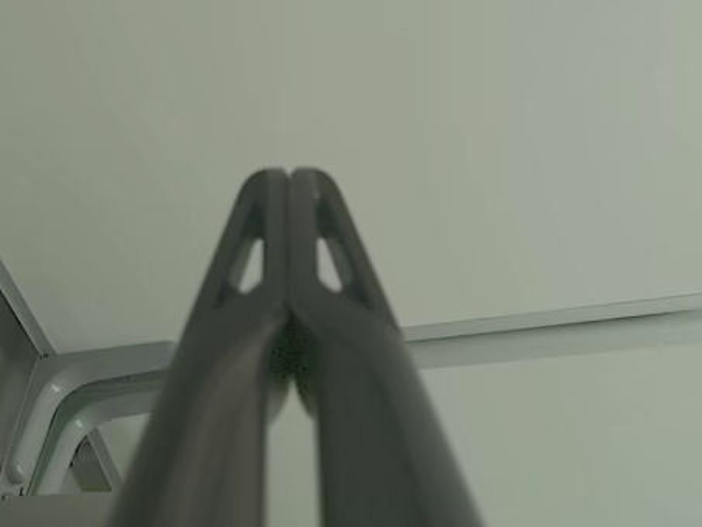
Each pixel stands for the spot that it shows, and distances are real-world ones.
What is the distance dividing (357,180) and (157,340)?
0.346 metres

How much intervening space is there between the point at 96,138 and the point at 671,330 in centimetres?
68.8

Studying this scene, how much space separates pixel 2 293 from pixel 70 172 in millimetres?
215

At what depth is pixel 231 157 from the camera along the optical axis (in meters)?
0.757

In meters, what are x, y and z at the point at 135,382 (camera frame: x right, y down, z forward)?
(-0.277, 0.151, 1.002)

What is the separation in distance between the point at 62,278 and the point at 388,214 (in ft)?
1.256

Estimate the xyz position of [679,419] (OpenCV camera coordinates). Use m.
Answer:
(0.428, 0.198, 1.052)

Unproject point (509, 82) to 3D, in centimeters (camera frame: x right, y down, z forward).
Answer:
(15.0, -17.0, 70.5)

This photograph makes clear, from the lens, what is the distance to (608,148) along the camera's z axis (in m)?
0.758

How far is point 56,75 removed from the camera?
68.7 centimetres

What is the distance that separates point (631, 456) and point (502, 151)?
1.828 ft

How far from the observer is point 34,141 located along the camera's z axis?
0.741 m

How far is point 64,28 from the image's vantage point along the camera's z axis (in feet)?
2.149

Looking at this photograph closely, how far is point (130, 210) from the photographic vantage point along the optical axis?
31.63 inches

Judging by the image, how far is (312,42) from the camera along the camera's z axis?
67.0 cm

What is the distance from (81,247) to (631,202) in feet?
1.955

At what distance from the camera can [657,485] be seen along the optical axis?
115.5cm

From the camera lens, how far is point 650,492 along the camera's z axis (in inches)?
45.91
